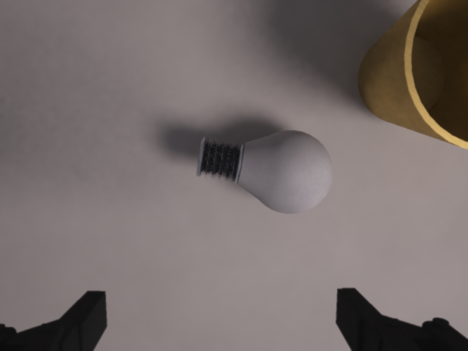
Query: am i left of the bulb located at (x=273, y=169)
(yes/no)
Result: yes
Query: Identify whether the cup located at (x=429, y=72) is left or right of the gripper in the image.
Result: right
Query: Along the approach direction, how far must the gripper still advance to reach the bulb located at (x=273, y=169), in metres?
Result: 0.077
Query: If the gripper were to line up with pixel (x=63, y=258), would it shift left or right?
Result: left
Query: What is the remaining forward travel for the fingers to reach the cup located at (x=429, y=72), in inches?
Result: 4.8
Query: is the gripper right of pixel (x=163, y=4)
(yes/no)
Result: yes
